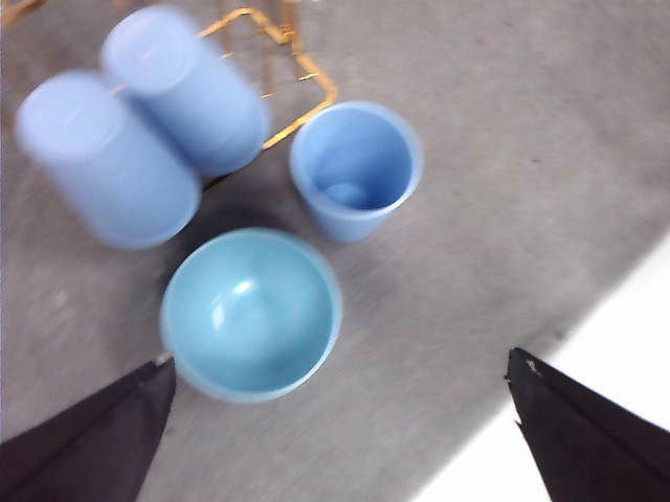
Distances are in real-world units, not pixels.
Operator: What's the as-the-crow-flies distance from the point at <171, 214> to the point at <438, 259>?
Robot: 21.9 cm
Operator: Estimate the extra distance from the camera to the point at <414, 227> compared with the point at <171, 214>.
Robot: 7.9 cm
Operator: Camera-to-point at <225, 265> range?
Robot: 36.1 cm
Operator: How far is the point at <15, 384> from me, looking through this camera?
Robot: 35.8 cm
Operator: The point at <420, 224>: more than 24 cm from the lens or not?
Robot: yes
